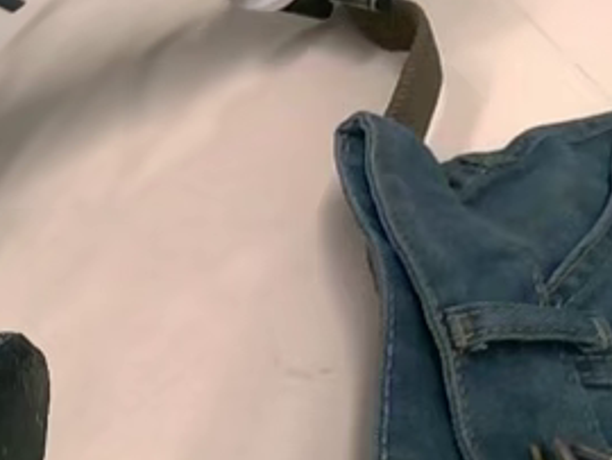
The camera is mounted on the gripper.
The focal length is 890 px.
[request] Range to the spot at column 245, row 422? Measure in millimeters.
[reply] 272 mm
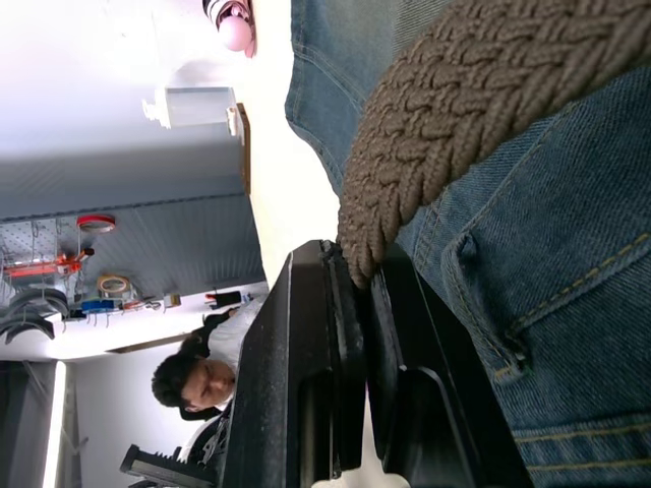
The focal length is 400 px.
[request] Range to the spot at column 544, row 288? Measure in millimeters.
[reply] 126 mm
